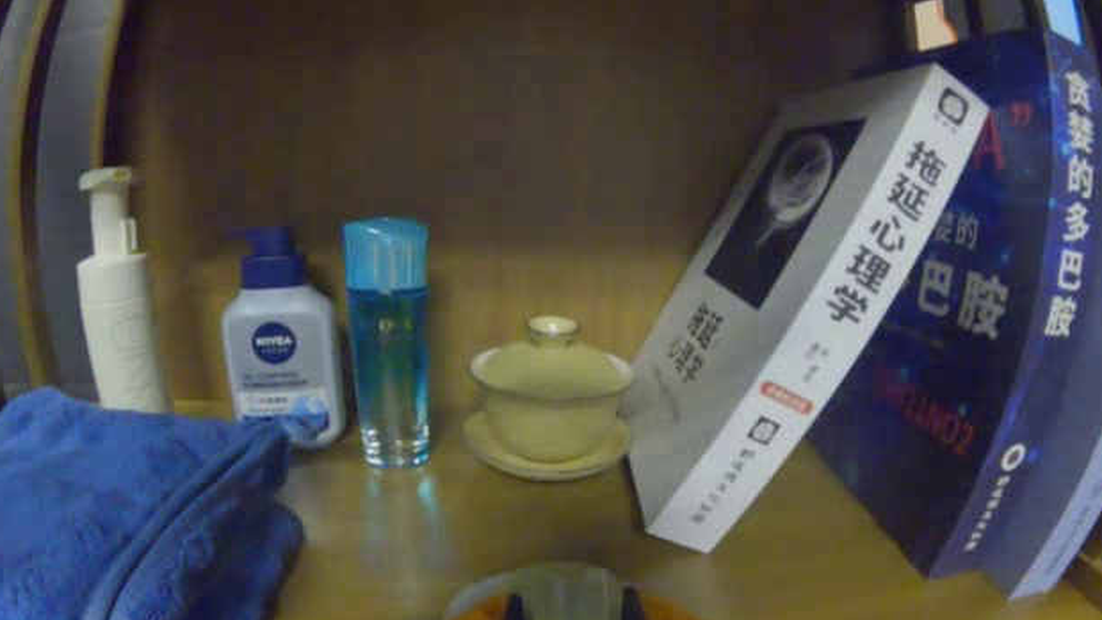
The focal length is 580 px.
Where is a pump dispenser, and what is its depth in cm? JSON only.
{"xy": [120, 294], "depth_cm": 23.7}
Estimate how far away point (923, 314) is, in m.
0.232
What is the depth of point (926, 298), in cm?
22.8
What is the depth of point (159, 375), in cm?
27.4
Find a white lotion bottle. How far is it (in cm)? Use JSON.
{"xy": [283, 348], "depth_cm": 27.7}
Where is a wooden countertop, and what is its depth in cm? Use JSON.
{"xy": [419, 549], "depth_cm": 23.2}
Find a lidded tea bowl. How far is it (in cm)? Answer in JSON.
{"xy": [551, 401], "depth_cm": 25.9}
